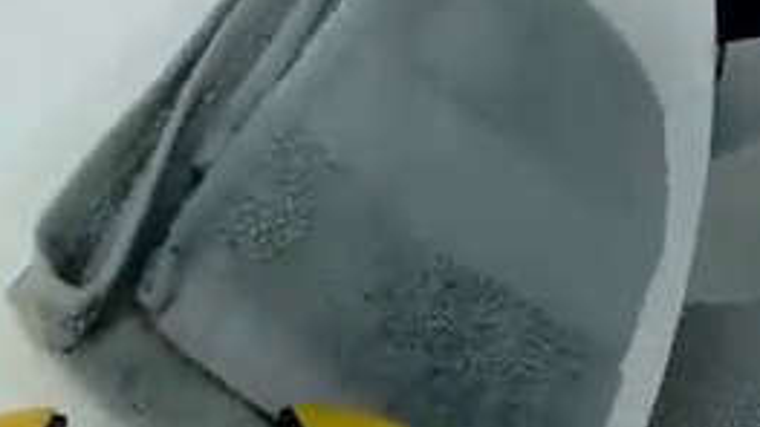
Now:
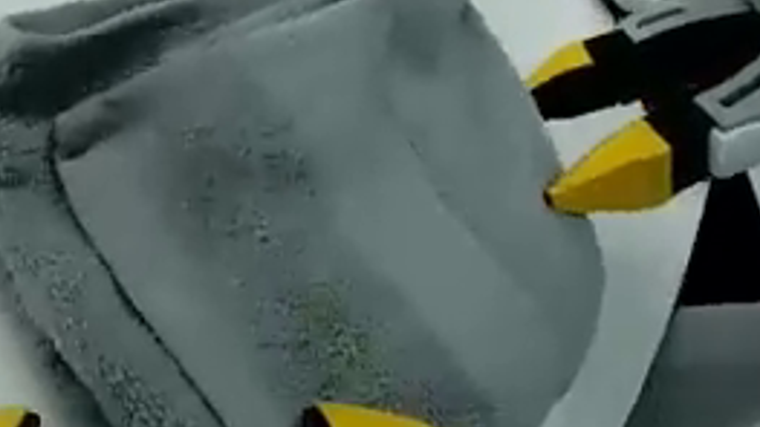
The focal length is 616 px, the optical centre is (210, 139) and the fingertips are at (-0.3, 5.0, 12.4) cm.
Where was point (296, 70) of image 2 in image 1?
[335, 97]
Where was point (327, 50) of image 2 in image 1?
[361, 52]
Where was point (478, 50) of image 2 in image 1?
out of view
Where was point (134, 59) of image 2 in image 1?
[177, 182]
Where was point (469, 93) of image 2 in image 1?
[495, 0]
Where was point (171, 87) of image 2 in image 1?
[226, 196]
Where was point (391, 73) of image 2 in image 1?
[416, 27]
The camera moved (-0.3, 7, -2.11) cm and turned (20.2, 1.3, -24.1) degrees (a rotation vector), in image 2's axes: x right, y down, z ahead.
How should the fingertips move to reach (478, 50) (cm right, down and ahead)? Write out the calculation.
Same point in image 1: out of view, so can't triangulate
Estimated depth ~ 19.4 cm
Right of the camera ~ 9.1 cm
Down from the camera ~ -3.0 cm
From the fingertips = (right, down, depth) - fingertips = (9.1, -3.0, 19.4) - (-0.3, 5.0, 12.4) = (9.4, -8.0, 7.0) cm
Between the fingers? no
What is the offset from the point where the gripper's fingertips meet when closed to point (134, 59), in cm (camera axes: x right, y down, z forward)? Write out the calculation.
Same point in image 1: (177, 182)
Lens distortion: small
Without the rotation = (177, 182) rotated by (-20.2, -1.3, 24.1) degrees = (96, 386)
Shift in y = 386 - 59 = 327 px
Pixels from centre = 386 - 139 = 247 px
Depth = (focal length * move down - pixels from centre * move ahead) / shift = (616 * 7 - 247 * (-2.11)) / 327 = (4312 - (-521.17)) / 327 = 4833.17 / 327 = 14.8 cm
Right of the camera = (x - centre x) * depth / focal length = (134 - 210) * 14.8 / 616 = -1.8 cm
Down from the camera = (y - centre y) * depth / focal length = (59 - 139) * 14.8 / 616 = -1.9 cm
From the fingertips = (right, down, depth) - fingertips = (-1.8, -1.9, 14.8) - (-0.3, 5.0, 12.4) = (-1.5, -6.9, 2.4) cm
Between the fingers? no
